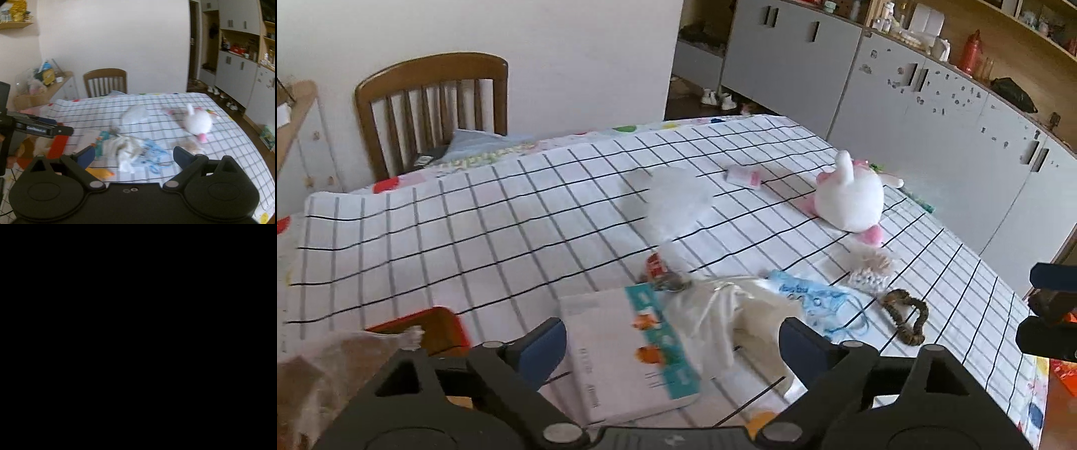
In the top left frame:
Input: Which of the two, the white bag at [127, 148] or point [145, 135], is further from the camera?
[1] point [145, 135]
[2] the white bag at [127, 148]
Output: [1]
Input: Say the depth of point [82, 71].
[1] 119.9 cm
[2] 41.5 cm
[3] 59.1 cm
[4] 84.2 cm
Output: [1]
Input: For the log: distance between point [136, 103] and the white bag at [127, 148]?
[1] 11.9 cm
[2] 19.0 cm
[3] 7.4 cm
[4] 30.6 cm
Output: [4]
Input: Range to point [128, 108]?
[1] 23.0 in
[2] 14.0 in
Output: [1]
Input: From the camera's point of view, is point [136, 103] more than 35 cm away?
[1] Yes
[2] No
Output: [1]
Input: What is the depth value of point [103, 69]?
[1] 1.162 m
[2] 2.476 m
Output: [1]
